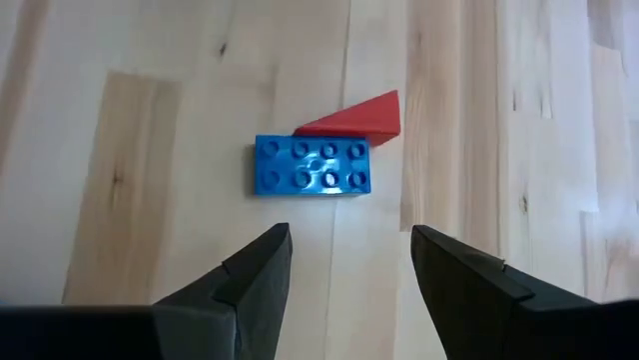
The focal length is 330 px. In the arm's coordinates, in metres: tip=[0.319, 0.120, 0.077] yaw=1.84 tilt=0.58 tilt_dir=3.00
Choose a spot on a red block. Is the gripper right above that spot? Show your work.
Red block: at (369, 120)
Going straight down, the gripper lands at: (306, 236)
Offset right in the picture ≈ 0.029 m
Offset up in the picture ≈ 0.064 m
Picture right, in the arm's axes = (cos(yaw), sin(yaw)) = (cos(1.84), sin(1.84)) = (-0.266, 0.964)
Picture up, in the arm's axes = (-sin(yaw), cos(yaw)) = (-0.964, -0.266)
Move = offset right × picture right + offset up × picture up = 0.029 × (-0.266, 0.964) + 0.064 × (-0.964, -0.266) = (-0.069, 0.011) m
New position = tip + move = (0.319, 0.120) + (-0.069, 0.011) = (0.250, 0.131) m
Length of the move = √((-0.069)² + 0.011²) = 0.070 m
Lined up (within 0.02 m)? 0.070 ≥ 0.02, so no
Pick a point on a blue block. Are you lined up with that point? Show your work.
Blue block: at (305, 165)
Going straight down, the gripper lands at: (306, 236)
Offset right in the picture ≈ -0.005 m
Offset up in the picture ≈ 0.039 m
Picture right, in the arm's axes = (cos(yaw), sin(yaw)) = (cos(1.84), sin(1.84)) = (-0.266, 0.964)
Picture up, in the arm's axes = (-sin(yaw), cos(yaw)) = (-0.964, -0.266)
Move = offset right × picture right + offset up × picture up = -0.005 × (-0.266, 0.964) + 0.039 × (-0.964, -0.266) = (-0.036, -0.015) m
New position = tip + move = (0.319, 0.120) + (-0.036, -0.015) = (0.283, 0.105) m
Length of the move = √((-0.036)² + (-0.015)²) = 0.039 m
Lined up (within 0.02 m)? 0.039 ≥ 0.02, so no
